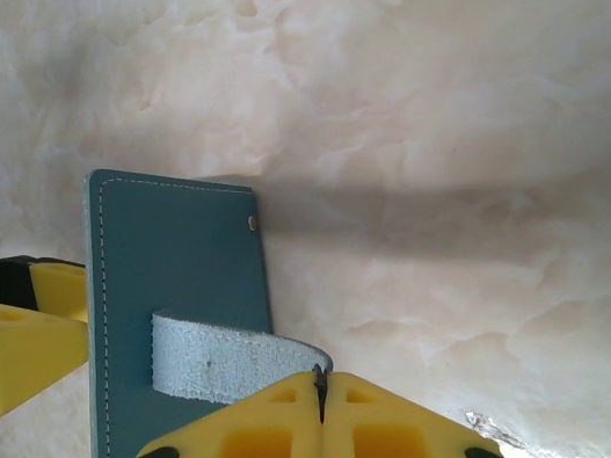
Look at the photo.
From where this photo was taken, how far away is point column 509, row 209? ~133mm
Which is at less depth: point column 123, row 271 or point column 317, row 273? Point column 123, row 271
Find the distance between point column 506, row 351 and the camera. ~136mm
distance camera point column 231, row 241 ~179mm
I need to know which of point column 115, row 204 and point column 268, row 235 is farther from the camera. Point column 268, row 235
how far is point column 115, row 204 from point column 123, row 271 in real life ~20mm
Point column 317, row 273 to point column 268, row 235, how far? ~30mm
Work out how far point column 509, row 209 is from point column 231, row 241. ~101mm
